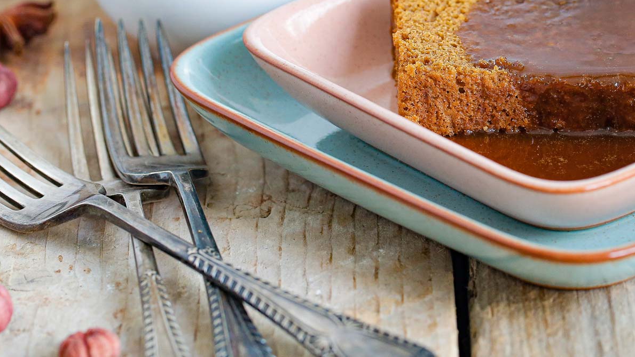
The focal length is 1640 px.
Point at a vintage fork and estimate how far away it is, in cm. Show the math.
Location: (131, 203)
Edges: (64, 43), (175, 355)
Span in the image = √((175 - 64)² + (355 - 43)²) = 331 px
Real span ≈ 8.3 cm
Depth = focal length · real span / span in the image = 1640 · 8.3 / 331 = 41.1 cm
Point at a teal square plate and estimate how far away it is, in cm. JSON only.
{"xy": [595, 246], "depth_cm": 37.4}
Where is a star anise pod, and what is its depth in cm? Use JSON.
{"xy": [4, 29], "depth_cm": 49.4}
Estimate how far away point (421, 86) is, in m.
0.41
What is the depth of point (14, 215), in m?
0.41
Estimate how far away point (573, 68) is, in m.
0.41
